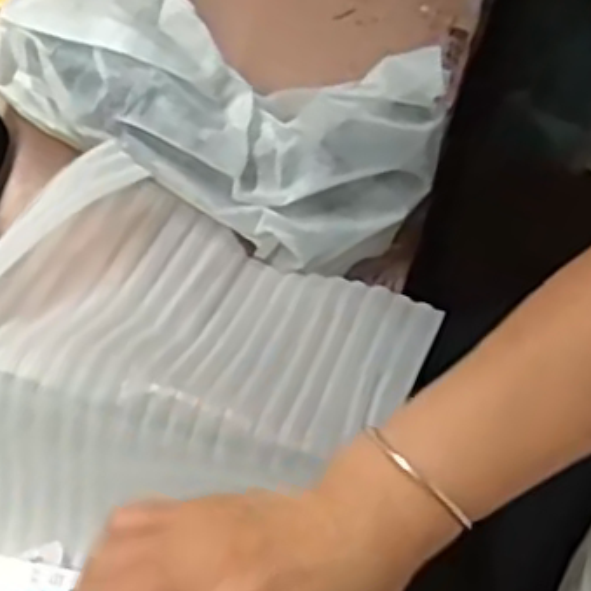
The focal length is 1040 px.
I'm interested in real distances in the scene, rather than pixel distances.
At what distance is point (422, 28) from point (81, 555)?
1.340 feet

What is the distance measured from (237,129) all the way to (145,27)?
79 millimetres

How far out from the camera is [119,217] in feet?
1.948

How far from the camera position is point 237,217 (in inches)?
23.63

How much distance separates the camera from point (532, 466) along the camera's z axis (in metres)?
0.408

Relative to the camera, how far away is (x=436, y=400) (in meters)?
0.417

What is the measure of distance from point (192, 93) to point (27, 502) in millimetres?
250

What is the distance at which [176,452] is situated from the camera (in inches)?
20.49

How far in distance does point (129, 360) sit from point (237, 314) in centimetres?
7.8

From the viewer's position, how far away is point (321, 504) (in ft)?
1.344

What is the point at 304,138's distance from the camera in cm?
58.9

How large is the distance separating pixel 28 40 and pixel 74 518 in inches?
11.08

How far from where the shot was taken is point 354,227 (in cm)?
60.5

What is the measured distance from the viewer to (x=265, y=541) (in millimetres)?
382

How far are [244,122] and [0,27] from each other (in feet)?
0.522

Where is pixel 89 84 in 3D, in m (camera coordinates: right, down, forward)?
(-0.118, -0.121, 0.591)

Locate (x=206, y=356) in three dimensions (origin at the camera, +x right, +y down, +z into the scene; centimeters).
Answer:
(-4.7, 3.2, 53.5)

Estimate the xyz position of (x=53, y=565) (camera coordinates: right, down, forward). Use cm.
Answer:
(-13.5, 15.0, 56.7)
